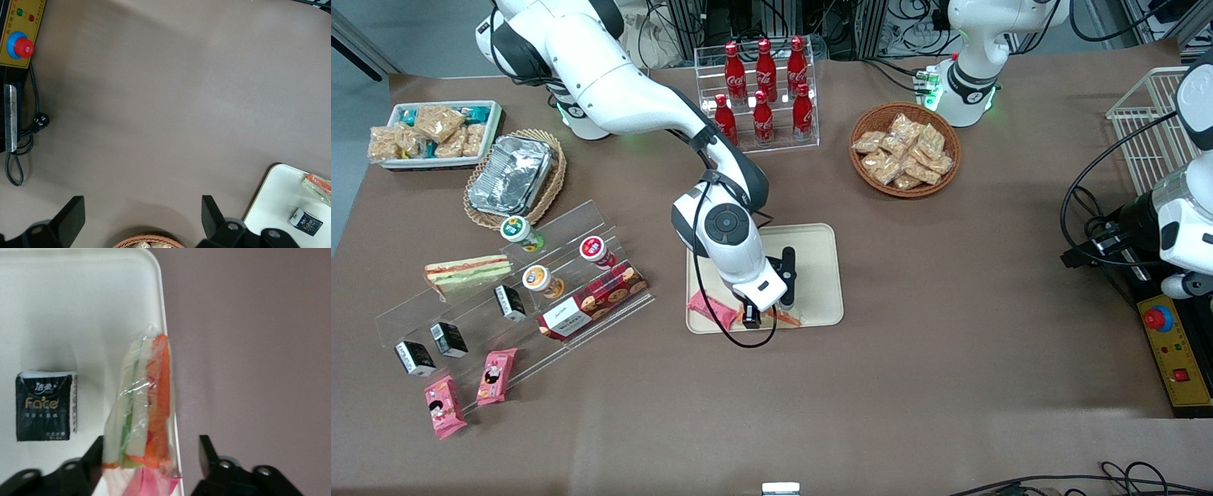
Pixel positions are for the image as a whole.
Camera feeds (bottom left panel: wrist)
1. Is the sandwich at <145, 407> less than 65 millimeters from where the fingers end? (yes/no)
yes
